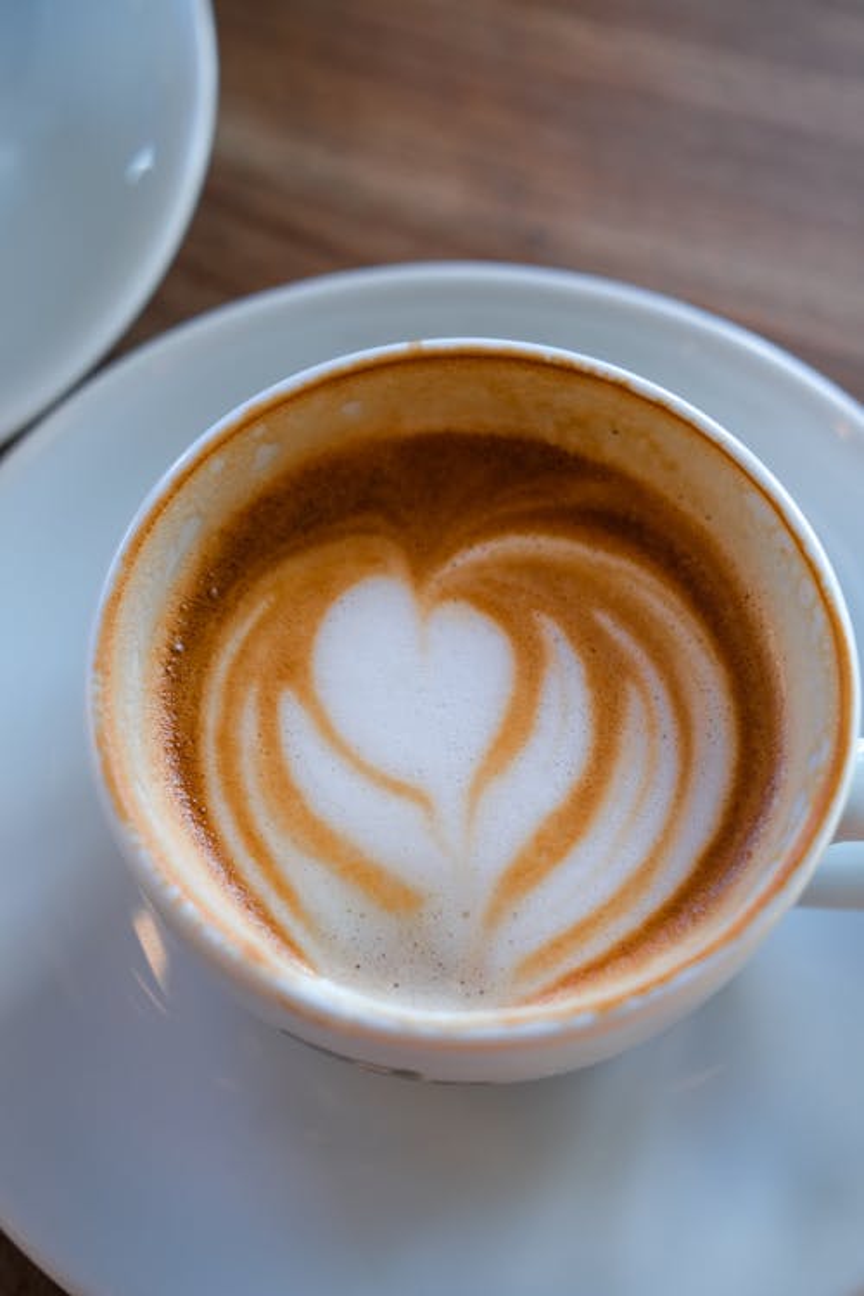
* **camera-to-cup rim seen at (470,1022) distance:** 258 millimeters.
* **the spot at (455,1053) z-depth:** 257 millimeters.
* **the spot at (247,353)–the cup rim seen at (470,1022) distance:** 113 millimeters.
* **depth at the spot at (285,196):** 380 millimeters.
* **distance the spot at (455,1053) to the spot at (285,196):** 176 millimeters.
